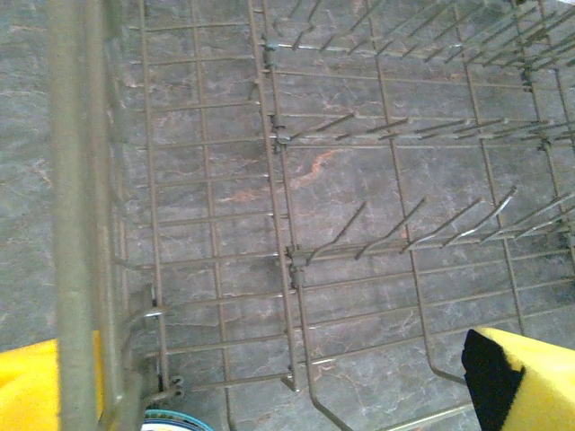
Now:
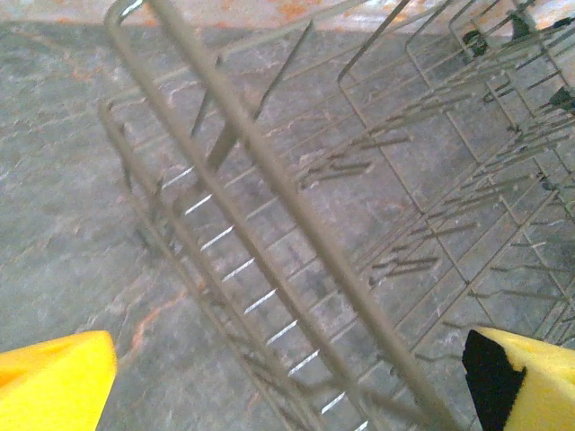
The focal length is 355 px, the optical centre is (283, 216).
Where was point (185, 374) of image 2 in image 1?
[346, 206]
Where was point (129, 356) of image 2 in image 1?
[308, 177]
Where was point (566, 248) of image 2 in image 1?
out of view
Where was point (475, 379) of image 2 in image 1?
on the gripper
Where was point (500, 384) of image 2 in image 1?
on the gripper
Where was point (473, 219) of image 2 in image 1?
out of view
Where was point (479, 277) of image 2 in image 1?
out of view
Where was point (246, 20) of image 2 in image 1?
out of view
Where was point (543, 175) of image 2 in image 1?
out of view
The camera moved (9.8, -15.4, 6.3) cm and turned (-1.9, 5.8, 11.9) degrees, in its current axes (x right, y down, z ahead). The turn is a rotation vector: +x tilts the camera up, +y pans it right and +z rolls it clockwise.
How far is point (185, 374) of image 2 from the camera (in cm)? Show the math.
In image 1: (346, 206)
Lens distortion: small
Corrected for the turn = (346, 206) rotated by (1.9, -5.8, -11.9) degrees = (305, 186)
Disparity in y = 186 − 374 = -188 px
Pixels from centre = 186 − 216 = -30 px
Depth = (focal length × move down − pixels from centre × move ahead) / disparity = (355 × (-15.4) − (-30) × 6.3) / (-188) = (-5467 − (-189)) / (-188) = -5278 / (-188) = 28.1 cm
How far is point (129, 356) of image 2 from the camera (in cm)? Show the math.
In image 1: (308, 177)
Lens distortion: small
Corrected for the turn = (308, 177) rotated by (1.9, -5.8, -11.9) degrees = (262, 165)
Disparity in y = 165 − 356 = -191 px
Pixels from centre = 165 − 216 = -51 px
Depth = (focal length × move down − pixels from centre × move ahead) / disparity = (355 × (-15.4) − (-51) × 6.3) / (-191) = (-5467 − (-321.3)) / (-191) = -5145.7 / (-191) = 26.9 cm
